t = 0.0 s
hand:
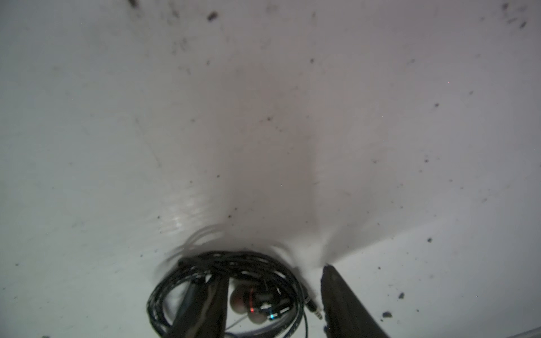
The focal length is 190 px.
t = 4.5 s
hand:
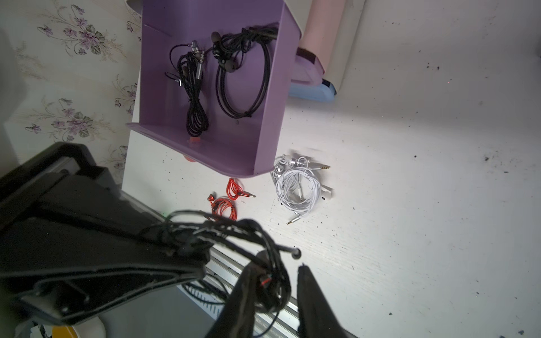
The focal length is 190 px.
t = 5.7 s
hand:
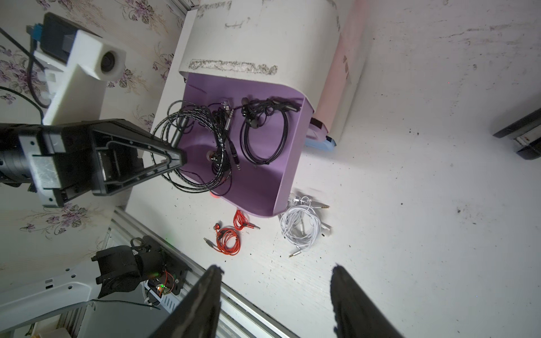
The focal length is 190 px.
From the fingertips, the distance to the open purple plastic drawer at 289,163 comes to 12.2 centimeters.
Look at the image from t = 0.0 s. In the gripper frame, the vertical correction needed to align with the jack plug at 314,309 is 3.3 centimeters down.
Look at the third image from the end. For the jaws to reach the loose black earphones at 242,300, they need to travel 1.5 centimeters to the left, 0.8 centimeters down and 0.6 centimeters back.
